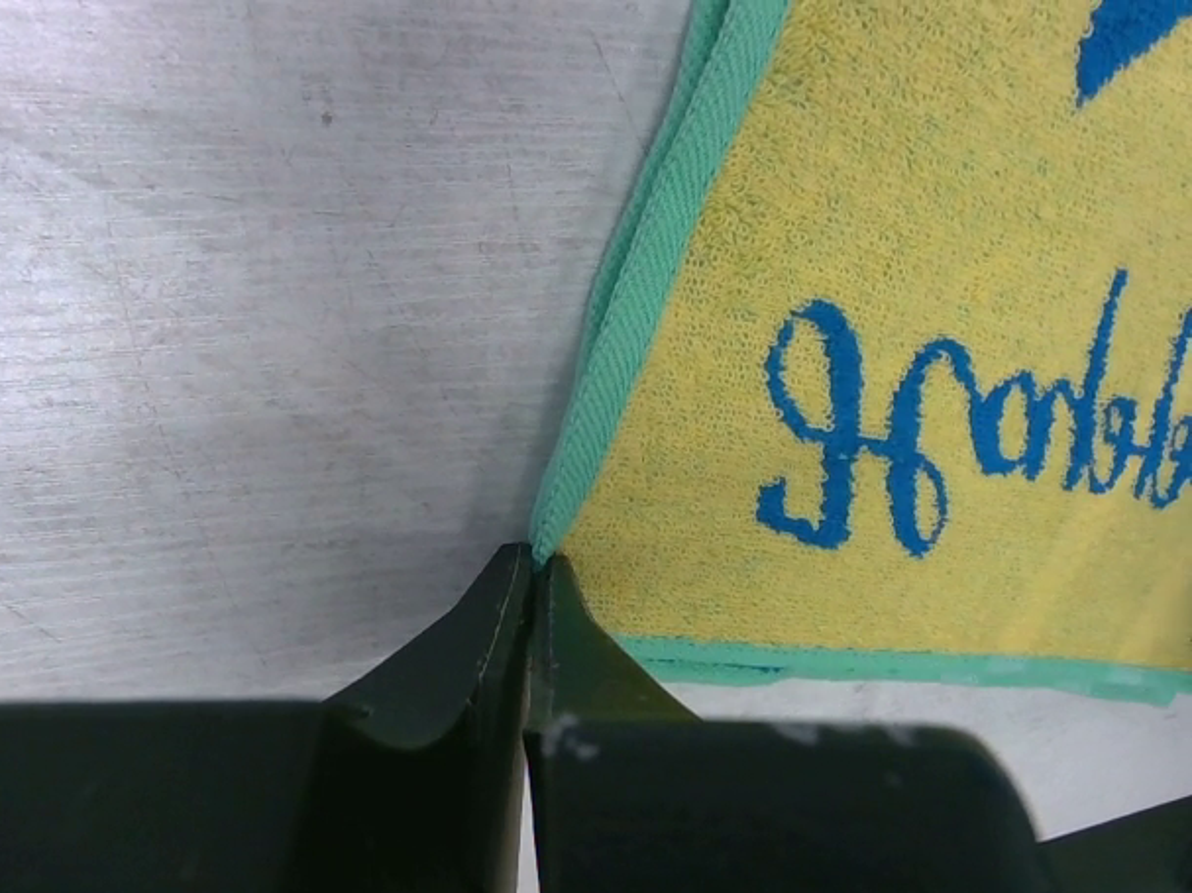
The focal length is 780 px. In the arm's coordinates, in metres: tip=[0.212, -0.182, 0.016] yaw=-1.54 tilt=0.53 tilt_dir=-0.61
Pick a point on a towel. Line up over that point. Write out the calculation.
Towel: pixel (874, 440)
Going straight down, the gripper lands at: (528, 559)
Error right in the image ~ 0.077 m
Error up in the image ~ 0.017 m
Image right, in the arm's axes = (cos(yaw), sin(yaw)) = (cos(-1.54), sin(-1.54)) = (0.031, -1.000)
Image up, in the arm's axes = (-sin(yaw), cos(yaw)) = (1.000, 0.031)
Move = error right * image right + error up * image up = 0.077 * (0.031, -1.000) + 0.017 * (1.000, 0.031) = (0.019, -0.076) m
Target = tip + move = (0.212, -0.182) + (0.019, -0.076) = (0.231, -0.258) m
Length of the move = sqrt(0.019**2 + (-0.076)**2) = 0.078 m
Already lined up (within 0.02 m)? 0.078 >= 0.02, so no
